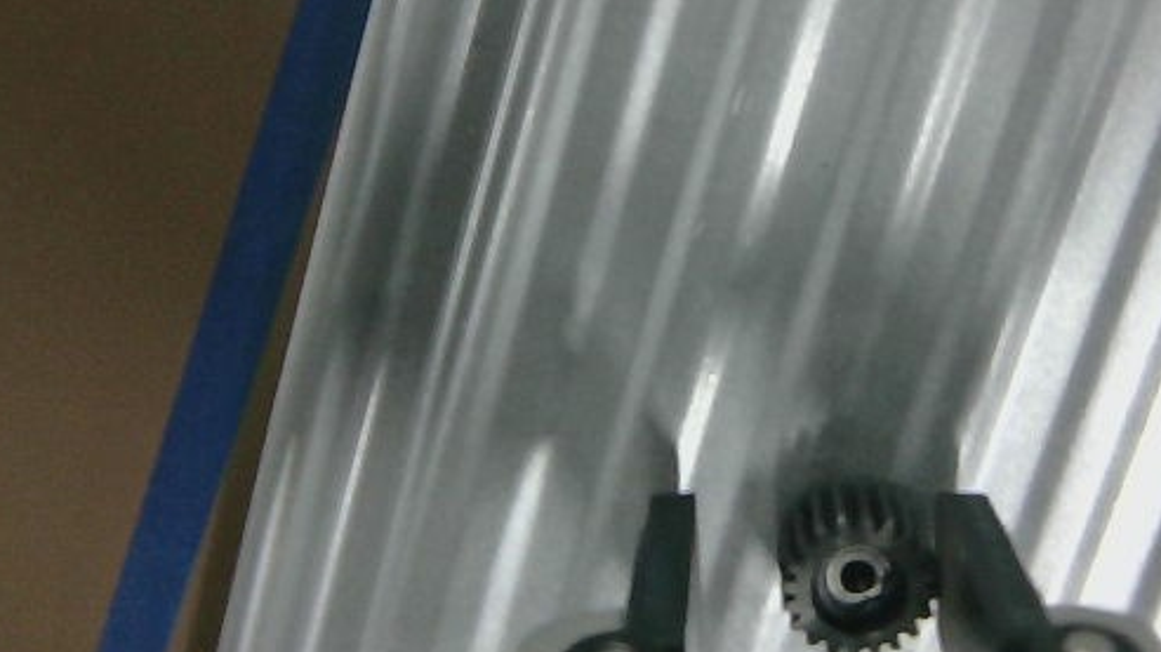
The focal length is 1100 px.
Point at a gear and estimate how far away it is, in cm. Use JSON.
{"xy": [856, 556], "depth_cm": 15.0}
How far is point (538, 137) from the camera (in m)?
0.151
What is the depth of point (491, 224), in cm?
15.3
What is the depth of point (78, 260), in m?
0.156
